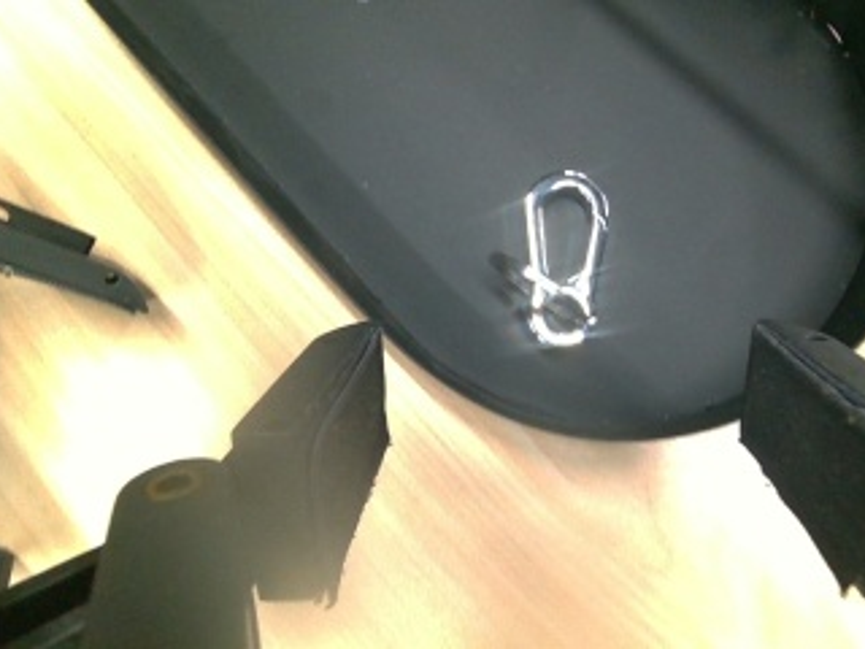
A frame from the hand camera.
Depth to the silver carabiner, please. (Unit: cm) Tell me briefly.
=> Around 16.9 centimeters.
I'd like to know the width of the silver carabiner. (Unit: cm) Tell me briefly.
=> Maybe 1.8 centimeters.
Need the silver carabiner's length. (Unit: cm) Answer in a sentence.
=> I make the silver carabiner about 5.0 centimeters.
